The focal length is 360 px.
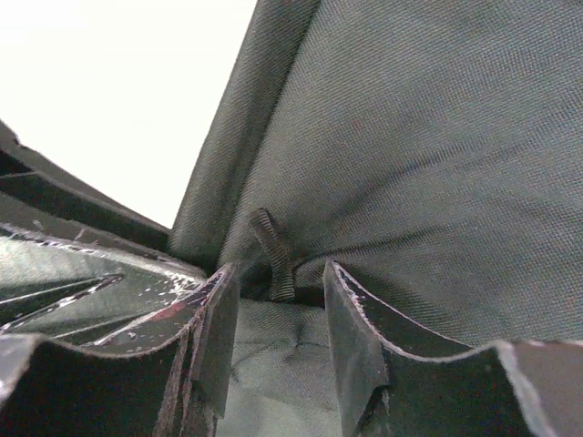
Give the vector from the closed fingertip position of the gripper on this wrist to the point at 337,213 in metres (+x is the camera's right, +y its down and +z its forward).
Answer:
(0.025, -0.023, 0.008)

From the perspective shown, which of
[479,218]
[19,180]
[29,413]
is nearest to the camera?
[29,413]

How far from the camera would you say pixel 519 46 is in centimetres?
12.4

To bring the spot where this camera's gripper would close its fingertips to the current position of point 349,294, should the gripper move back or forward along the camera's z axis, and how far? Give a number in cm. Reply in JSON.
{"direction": "back", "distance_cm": 4.2}

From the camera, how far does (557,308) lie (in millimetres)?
132

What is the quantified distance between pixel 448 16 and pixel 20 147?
160 mm

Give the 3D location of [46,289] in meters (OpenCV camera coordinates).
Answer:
(-0.082, 0.024, 0.119)

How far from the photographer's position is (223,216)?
0.16m

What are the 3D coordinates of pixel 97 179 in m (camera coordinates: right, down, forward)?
(-0.120, -0.024, 0.224)

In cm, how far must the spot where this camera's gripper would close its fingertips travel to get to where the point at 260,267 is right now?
1.9

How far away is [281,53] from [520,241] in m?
0.12

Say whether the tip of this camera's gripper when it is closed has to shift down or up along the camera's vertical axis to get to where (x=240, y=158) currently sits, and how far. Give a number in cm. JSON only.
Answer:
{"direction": "up", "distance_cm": 4.6}

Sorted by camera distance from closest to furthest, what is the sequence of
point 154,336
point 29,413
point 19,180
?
point 29,413 < point 154,336 < point 19,180

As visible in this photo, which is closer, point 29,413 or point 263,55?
point 29,413

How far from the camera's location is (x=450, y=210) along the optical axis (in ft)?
0.47

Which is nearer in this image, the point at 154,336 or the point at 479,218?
the point at 154,336

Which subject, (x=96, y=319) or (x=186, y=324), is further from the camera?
(x=96, y=319)

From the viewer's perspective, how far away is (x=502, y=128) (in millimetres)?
132

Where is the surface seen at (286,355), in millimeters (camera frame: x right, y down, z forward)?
(-1, 64, 167)

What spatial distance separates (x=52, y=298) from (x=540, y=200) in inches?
7.00

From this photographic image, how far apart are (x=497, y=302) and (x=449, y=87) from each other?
0.09 meters

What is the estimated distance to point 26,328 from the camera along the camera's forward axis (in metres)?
0.12

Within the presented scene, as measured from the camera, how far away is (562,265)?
0.13m

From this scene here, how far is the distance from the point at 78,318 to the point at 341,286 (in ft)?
0.31

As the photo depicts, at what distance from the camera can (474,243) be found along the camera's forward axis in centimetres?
14.2

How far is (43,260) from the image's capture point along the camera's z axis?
11.2 cm

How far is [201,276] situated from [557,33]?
0.522 feet
